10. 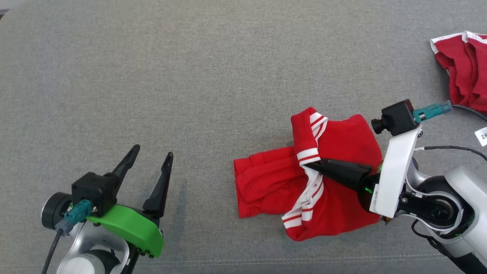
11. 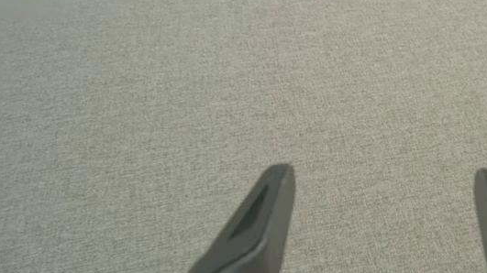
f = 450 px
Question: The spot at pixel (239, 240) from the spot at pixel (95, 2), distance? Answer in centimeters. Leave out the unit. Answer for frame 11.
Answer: 34.6

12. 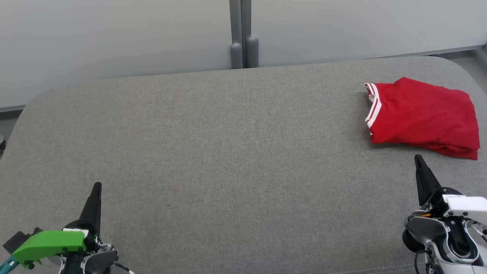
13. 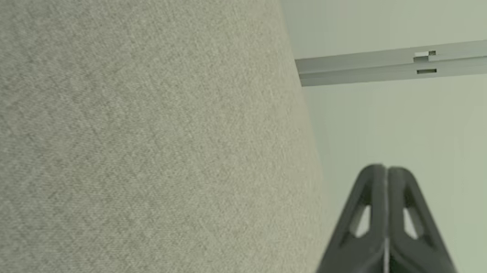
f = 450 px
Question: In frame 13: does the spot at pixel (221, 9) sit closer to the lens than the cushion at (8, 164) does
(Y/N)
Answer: N

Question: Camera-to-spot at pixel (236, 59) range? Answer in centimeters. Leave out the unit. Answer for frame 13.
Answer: 30.6

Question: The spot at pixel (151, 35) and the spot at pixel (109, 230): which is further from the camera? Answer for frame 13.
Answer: spot at pixel (151, 35)

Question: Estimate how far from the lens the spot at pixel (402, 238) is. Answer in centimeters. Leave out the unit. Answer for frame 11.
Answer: 20.1

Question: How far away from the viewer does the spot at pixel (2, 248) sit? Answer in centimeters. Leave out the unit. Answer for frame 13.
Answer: 16.1

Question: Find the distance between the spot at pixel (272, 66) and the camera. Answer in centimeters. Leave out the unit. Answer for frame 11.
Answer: 29.8

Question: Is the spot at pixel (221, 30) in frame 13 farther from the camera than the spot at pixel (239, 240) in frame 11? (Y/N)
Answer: Y

